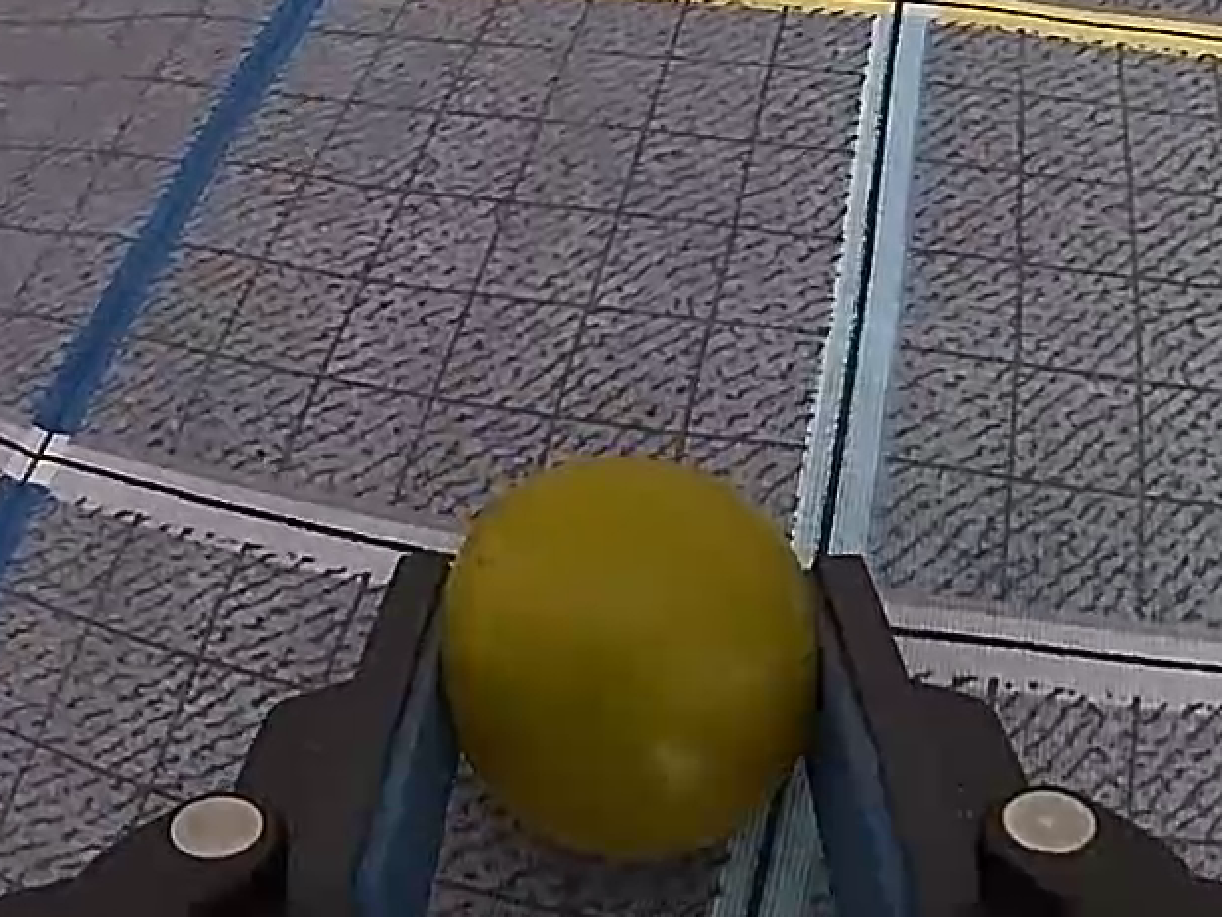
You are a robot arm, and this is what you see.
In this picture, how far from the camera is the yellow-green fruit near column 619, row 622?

0.096m

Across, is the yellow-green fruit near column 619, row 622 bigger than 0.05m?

Nope

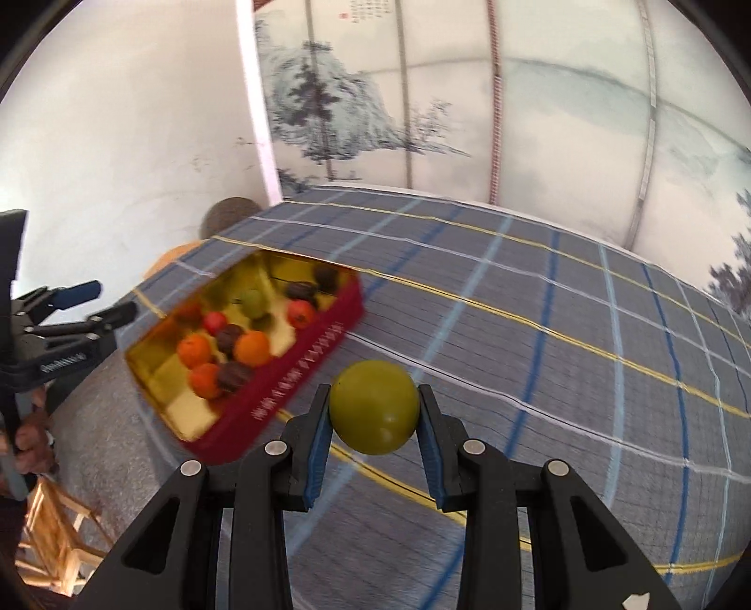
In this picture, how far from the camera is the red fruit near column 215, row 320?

0.294m

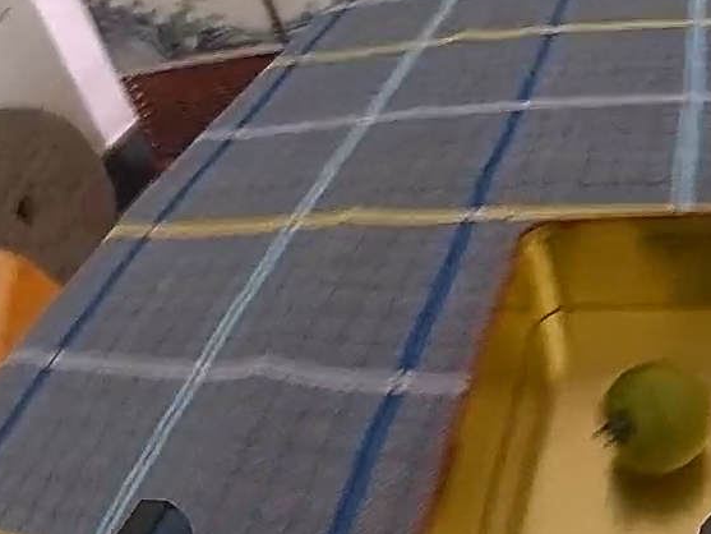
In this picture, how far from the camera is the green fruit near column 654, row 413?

0.234m

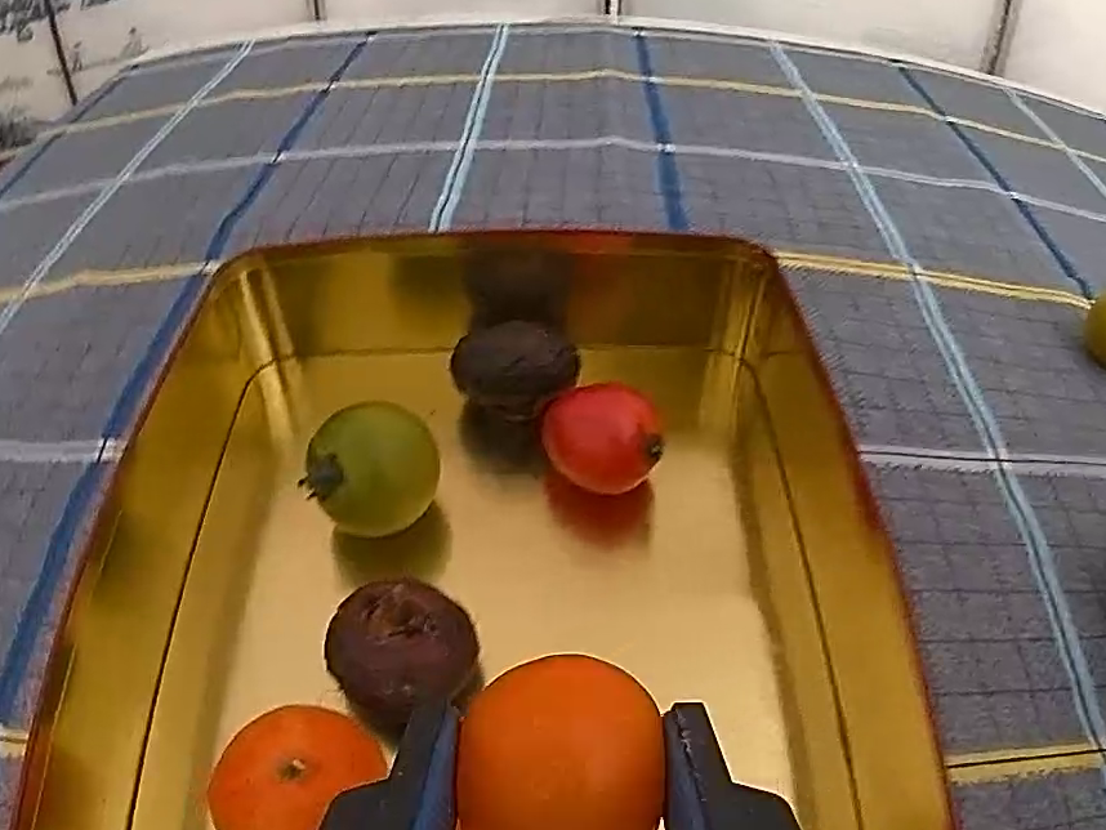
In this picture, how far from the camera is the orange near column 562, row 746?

0.102m

